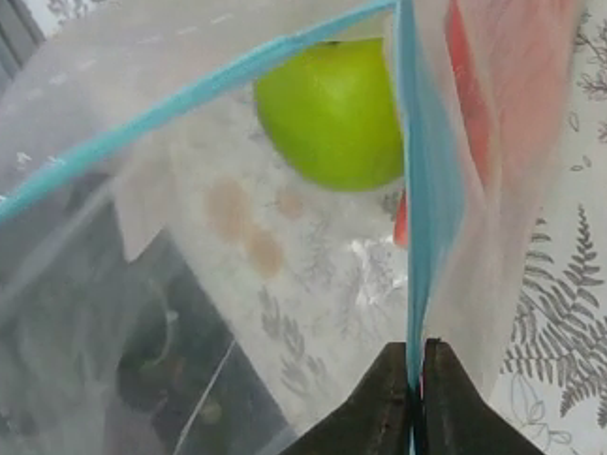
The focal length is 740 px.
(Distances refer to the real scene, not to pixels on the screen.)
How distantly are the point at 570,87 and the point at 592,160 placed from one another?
0.032 meters

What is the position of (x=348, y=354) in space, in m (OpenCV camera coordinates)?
(0.025, 0.070, 0.407)

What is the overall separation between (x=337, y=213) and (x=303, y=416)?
0.414 feet

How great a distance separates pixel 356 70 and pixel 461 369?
0.200 meters

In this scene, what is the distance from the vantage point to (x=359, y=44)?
302 millimetres

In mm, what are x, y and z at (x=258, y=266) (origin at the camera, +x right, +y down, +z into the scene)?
(-25, 23, 447)

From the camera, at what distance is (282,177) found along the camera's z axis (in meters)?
0.424

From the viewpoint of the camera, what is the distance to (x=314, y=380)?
0.427 meters

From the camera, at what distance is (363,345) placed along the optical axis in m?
0.398

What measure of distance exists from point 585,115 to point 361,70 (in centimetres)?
9.5

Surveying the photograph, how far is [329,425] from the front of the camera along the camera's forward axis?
0.096 metres

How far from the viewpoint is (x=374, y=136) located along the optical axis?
12.20 inches

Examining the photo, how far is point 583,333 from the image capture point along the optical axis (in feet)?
1.013

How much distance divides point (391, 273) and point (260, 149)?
0.111 m

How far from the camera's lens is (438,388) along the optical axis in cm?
11.0

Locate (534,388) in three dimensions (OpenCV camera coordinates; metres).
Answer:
(0.107, 0.075, 0.329)

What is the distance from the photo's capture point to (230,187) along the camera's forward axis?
1.484ft

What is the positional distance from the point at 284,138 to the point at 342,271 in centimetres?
10.1
